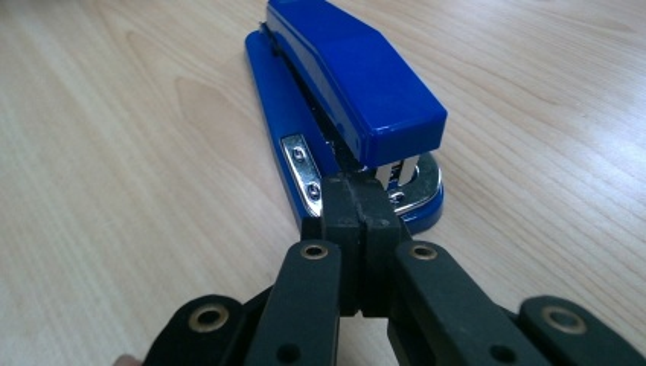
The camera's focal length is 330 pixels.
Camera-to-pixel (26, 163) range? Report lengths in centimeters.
14.6
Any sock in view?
no
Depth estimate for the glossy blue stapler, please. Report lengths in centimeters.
9.2
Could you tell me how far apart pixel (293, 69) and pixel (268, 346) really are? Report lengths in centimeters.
14.2
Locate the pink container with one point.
not in view
